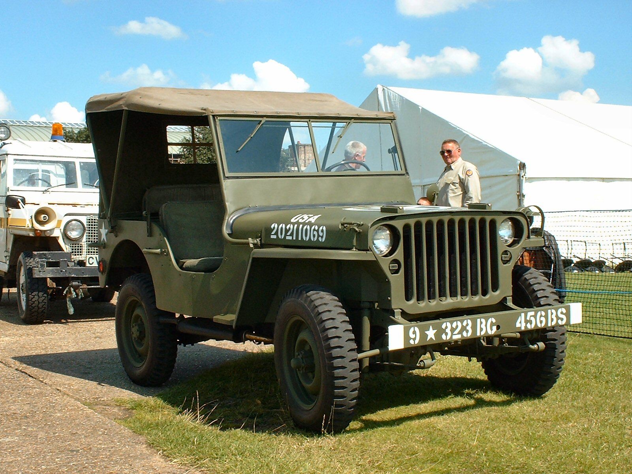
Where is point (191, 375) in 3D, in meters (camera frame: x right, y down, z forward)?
(-1.06, 1.18, 6.39)

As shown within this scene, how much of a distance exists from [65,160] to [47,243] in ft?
4.10

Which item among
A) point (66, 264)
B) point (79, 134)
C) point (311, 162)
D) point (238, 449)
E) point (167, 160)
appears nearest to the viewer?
point (238, 449)

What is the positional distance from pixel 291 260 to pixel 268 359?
2.00m

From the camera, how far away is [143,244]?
6.03 metres

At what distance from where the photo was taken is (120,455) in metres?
3.98

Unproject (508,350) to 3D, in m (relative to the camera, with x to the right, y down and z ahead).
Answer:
(1.20, 0.71, 4.68)

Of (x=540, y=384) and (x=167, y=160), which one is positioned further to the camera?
(x=167, y=160)

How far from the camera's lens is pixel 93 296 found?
11.5 metres

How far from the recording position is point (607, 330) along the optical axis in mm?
7992

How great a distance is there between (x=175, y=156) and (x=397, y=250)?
136 inches

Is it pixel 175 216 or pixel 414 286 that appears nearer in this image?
pixel 414 286

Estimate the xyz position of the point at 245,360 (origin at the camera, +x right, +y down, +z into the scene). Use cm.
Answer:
(-62, 108, 654)

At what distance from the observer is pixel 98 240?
7.11 m

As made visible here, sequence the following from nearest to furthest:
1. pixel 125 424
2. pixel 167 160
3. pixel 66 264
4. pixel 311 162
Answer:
pixel 125 424, pixel 311 162, pixel 167 160, pixel 66 264

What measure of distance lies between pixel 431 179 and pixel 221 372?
413 inches

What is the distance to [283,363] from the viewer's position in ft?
14.8

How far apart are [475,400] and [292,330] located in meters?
1.48

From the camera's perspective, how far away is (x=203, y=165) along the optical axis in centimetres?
713

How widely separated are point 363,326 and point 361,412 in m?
0.85

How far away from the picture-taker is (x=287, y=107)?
5863mm

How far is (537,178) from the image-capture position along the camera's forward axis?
14852mm
